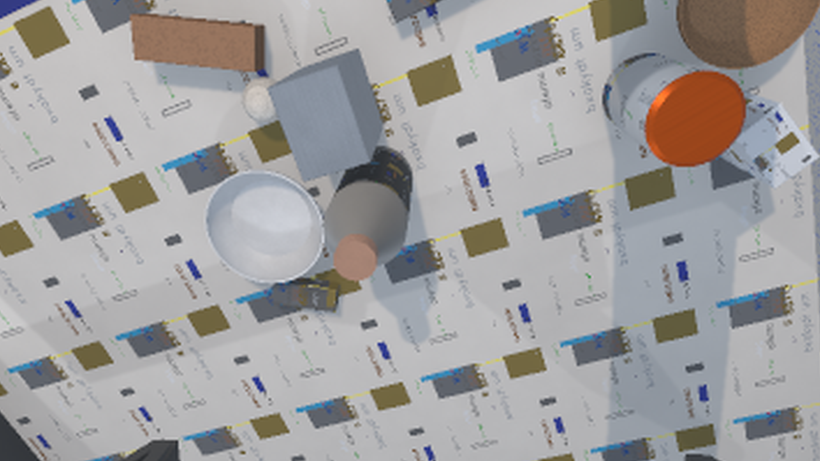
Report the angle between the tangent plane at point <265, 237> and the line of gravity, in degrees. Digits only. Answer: 90
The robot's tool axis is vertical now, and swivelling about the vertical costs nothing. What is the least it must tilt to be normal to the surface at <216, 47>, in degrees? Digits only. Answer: 0
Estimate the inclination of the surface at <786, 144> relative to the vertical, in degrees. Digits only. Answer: 90
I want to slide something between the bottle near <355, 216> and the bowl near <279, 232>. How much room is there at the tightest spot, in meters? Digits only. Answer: 0.025
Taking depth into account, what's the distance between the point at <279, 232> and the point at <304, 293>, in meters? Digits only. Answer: 0.069
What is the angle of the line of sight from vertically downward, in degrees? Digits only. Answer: 23
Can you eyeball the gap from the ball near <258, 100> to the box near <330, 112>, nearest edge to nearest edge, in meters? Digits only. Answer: 0.019
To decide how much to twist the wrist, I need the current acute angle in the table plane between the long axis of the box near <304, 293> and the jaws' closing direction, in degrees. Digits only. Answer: 5
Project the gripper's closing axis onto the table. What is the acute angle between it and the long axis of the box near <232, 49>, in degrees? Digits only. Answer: 4
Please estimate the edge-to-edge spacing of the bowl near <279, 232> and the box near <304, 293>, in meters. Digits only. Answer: 0.012
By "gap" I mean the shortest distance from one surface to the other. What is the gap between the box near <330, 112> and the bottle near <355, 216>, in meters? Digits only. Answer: 0.014
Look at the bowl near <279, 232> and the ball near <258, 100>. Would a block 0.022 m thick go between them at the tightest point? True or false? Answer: true
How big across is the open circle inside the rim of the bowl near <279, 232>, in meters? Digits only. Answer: 0.113
